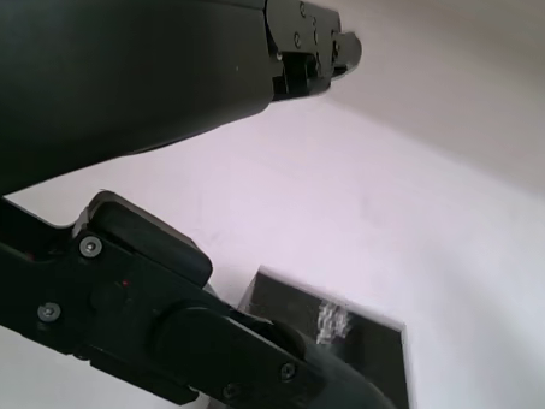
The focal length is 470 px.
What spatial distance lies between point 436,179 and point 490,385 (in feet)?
0.536

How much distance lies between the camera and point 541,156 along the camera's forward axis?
1.282ft

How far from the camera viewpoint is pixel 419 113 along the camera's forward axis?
0.378 metres

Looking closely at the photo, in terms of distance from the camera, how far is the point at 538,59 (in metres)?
0.340

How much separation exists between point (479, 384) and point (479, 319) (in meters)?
0.046

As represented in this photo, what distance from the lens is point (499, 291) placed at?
1.036ft

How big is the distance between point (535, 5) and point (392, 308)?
213mm

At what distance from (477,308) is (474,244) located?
0.060 meters

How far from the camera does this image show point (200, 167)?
11.17 inches

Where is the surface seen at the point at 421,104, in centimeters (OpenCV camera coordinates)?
(11.4, -7.7, 37.3)

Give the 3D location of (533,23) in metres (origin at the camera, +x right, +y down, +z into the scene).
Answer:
(0.170, -0.118, 0.322)

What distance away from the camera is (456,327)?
28.0 centimetres

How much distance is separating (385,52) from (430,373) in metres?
0.221

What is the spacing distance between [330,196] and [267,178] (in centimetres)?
4.5

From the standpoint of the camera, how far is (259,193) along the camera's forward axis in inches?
11.46

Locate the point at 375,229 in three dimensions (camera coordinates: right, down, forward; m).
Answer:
(0.067, 0.016, 0.315)

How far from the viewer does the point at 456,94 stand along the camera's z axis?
36.5 centimetres

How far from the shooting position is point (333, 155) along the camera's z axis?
1.128 ft
